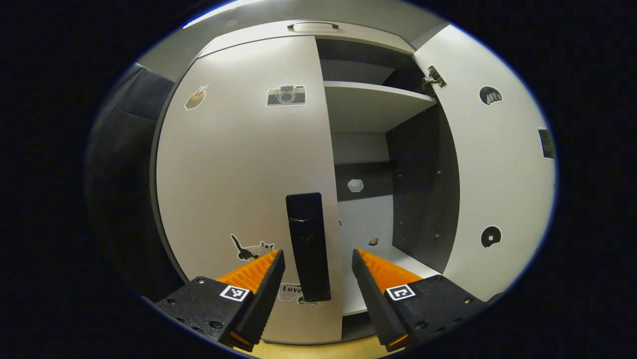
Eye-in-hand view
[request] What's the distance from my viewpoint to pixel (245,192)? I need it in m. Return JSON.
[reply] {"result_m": 0.158}
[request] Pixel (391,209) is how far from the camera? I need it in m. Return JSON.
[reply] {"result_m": 0.511}
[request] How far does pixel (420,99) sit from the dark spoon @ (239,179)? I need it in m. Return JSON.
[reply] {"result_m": null}
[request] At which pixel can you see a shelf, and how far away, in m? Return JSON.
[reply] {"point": [368, 102], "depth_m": 0.265}
